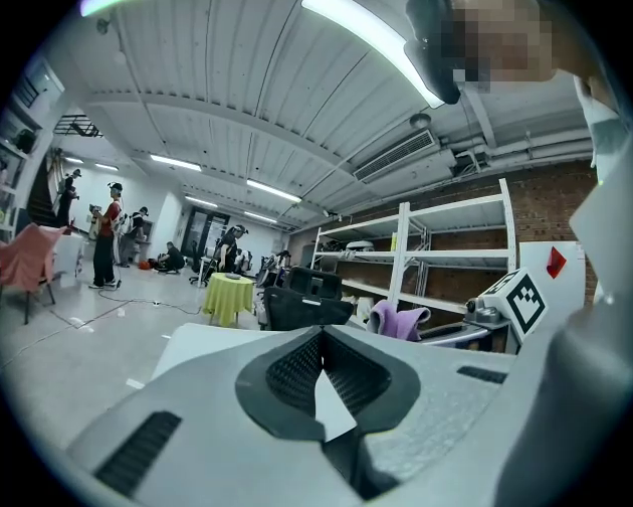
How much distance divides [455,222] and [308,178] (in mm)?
2759

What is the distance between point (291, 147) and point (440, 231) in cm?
236.1

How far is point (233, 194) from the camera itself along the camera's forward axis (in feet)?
14.414

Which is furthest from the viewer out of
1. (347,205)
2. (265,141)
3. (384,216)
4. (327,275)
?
(347,205)

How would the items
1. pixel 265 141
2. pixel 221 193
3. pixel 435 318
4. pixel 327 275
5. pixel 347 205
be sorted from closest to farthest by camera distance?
pixel 327 275
pixel 435 318
pixel 265 141
pixel 347 205
pixel 221 193

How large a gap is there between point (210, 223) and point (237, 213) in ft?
3.758

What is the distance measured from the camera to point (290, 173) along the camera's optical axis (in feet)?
9.734

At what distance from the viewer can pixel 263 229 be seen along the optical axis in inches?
209.90

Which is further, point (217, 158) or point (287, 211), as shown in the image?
point (287, 211)

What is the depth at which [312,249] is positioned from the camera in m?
3.865

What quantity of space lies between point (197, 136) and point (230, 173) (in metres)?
1.336

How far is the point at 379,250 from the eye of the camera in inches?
97.11

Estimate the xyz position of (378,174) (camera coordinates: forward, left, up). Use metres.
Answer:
(2.055, -0.938, 1.201)

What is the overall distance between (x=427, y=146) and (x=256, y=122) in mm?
2155

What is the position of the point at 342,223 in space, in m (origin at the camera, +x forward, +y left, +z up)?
(3.790, -0.653, 0.758)

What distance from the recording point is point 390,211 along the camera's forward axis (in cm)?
248.6

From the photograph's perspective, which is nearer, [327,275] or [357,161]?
[327,275]

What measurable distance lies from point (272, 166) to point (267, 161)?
0.168 meters

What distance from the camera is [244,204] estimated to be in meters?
4.866

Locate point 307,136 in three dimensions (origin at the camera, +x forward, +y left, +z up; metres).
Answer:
(1.905, 0.130, 1.729)

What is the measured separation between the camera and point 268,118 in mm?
1622

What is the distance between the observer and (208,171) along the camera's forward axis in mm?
2985
